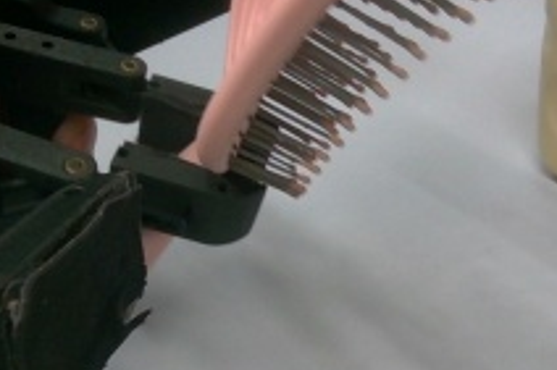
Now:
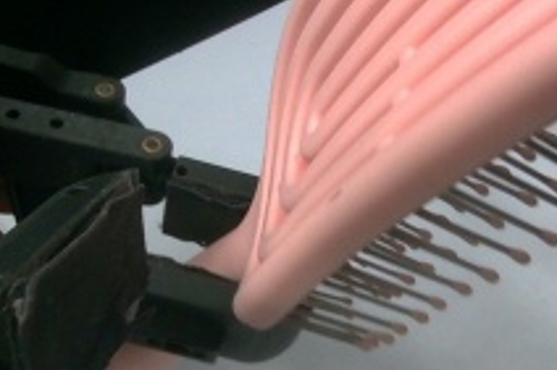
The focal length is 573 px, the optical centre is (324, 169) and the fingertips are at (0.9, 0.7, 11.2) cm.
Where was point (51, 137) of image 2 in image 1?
[42, 55]
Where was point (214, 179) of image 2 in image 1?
[183, 93]
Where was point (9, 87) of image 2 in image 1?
[6, 15]
